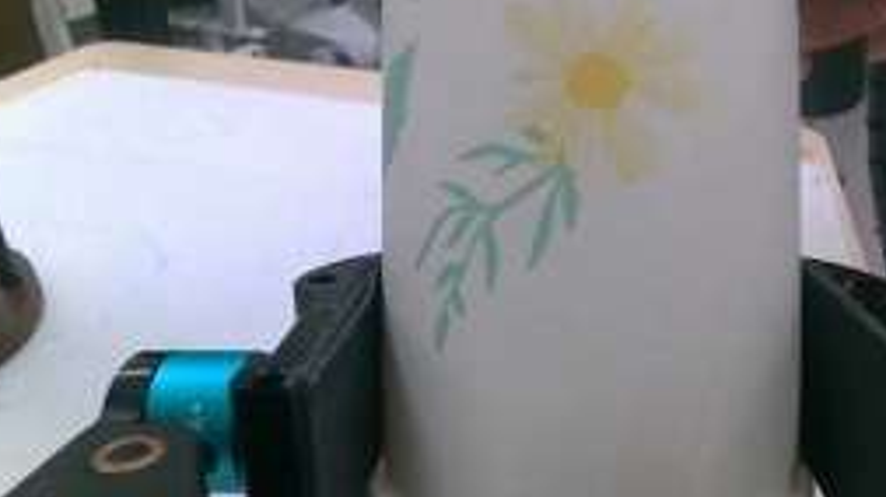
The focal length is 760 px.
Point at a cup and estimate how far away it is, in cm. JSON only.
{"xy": [590, 236], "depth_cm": 8.2}
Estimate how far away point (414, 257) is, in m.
0.089
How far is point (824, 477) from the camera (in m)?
0.093
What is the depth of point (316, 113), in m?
0.481
